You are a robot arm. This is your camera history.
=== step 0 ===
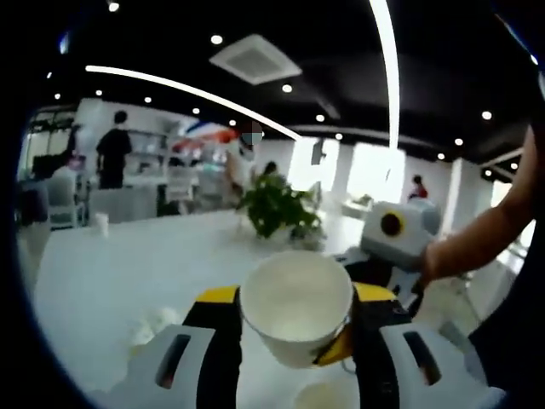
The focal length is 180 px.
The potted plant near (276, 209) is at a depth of 73 cm.
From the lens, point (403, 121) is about 311 cm away.
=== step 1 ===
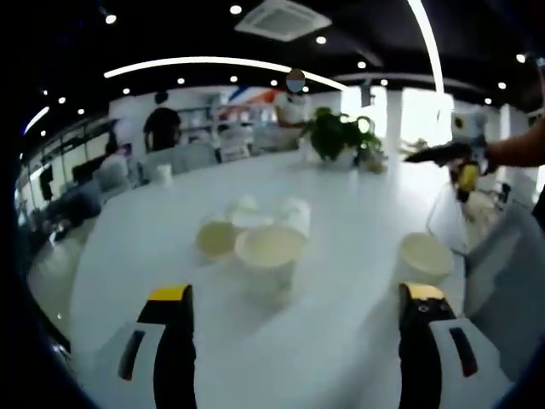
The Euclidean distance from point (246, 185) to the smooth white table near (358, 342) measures 59 cm.
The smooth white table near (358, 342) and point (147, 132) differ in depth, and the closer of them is the smooth white table near (358, 342).
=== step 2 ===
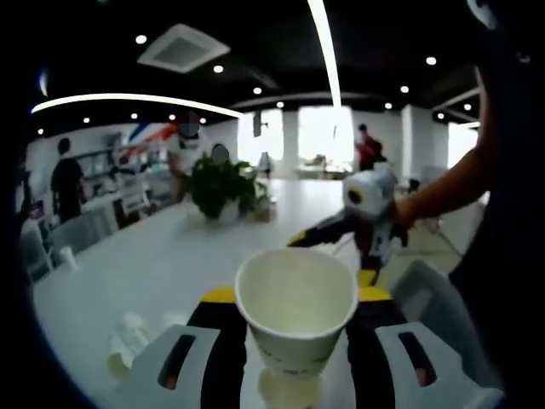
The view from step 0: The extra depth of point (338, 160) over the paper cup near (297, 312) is 520 cm.
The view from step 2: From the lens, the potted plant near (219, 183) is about 67 cm away.
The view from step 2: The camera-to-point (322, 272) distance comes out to 11 cm.
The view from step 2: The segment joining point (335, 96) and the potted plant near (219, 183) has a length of 417 cm.
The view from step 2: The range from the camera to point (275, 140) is 547 cm.
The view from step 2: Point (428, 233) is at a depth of 210 cm.
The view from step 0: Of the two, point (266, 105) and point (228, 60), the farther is point (266, 105).
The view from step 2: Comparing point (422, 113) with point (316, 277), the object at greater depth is point (422, 113).
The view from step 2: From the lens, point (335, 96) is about 365 cm away.
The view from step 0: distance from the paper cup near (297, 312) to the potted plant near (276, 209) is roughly 65 cm
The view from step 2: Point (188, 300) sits 34 cm from the camera.
